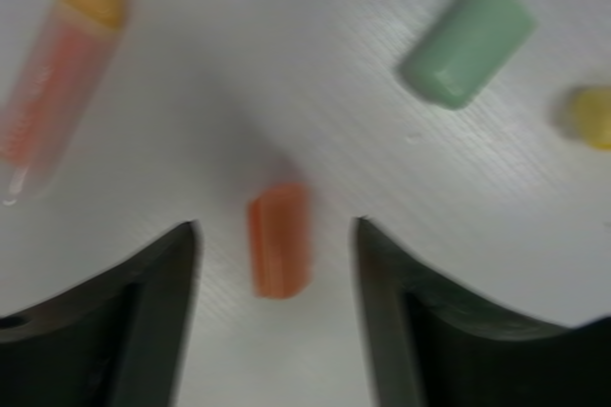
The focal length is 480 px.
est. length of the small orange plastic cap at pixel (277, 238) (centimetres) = 4
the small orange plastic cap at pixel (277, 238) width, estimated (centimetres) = 2
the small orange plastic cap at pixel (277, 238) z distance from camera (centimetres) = 17
